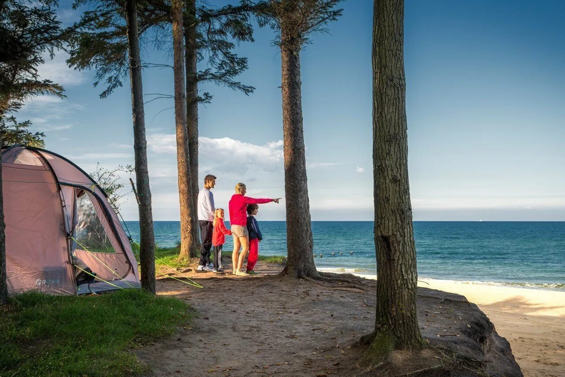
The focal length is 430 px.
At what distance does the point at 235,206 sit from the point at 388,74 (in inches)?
217

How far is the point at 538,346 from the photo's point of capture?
8.59 metres

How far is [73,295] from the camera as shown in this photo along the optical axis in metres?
7.13

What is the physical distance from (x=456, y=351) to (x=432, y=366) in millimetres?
643

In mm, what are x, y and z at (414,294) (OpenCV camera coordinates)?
(1381, 1108, 4457)

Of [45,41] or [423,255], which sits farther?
[423,255]

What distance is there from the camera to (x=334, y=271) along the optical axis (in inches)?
817

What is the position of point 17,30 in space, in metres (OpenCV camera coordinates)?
(-3.80, -2.26, 6.41)

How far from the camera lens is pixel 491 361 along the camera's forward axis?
529 centimetres

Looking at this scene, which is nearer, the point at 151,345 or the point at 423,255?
the point at 151,345

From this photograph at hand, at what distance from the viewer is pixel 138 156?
7.11 metres

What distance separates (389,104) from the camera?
178 inches

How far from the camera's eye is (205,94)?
1355 cm

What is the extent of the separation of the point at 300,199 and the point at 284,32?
3425mm

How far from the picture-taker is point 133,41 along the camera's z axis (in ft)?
23.5

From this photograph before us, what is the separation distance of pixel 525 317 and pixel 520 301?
289 cm

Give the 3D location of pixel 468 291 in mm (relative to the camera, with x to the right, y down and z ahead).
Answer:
(7249, 4039, 16512)

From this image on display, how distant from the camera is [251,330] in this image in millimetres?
6040

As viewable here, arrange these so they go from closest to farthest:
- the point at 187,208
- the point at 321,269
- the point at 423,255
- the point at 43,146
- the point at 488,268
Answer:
the point at 187,208
the point at 43,146
the point at 321,269
the point at 488,268
the point at 423,255

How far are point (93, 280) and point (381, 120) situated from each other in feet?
19.9

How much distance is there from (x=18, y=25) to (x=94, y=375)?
5.22 meters

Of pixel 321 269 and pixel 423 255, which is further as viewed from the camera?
pixel 423 255

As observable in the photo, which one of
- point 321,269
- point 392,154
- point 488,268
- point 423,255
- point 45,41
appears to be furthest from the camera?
point 423,255
